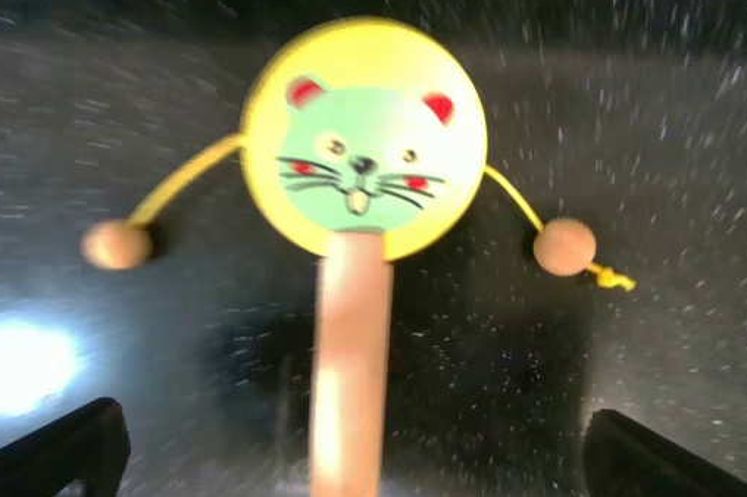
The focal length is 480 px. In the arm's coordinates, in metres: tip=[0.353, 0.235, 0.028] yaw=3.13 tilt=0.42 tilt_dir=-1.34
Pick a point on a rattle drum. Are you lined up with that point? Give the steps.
Rattle drum: pixel (365, 136)
Spot straight below the gripper: (356, 412)
Gap right in the image ≈ 0.000 m
Gap up in the image ≈ 0.055 m
Image right, in the arm's axes = (cos(yaw), sin(yaw)) = (cos(3.13), sin(3.13)) = (-1.000, 0.012)
Image up, in the arm's axes = (-sin(yaw), cos(yaw)) = (-0.012, -1.000)
Move = gap right · image right + gap up · image up = 0.000 · (-1.000, 0.012) + 0.055 · (-0.012, -1.000) = (-0.001, -0.055) m
Target = tip + move = (0.353, 0.235) + (-0.001, -0.055) = (0.352, 0.180) m
Distance to move = √((-0.001)² + (-0.055)²) = 0.055 m
Lined up (within 0.02 m)? 0.055 ≥ 0.02, so no
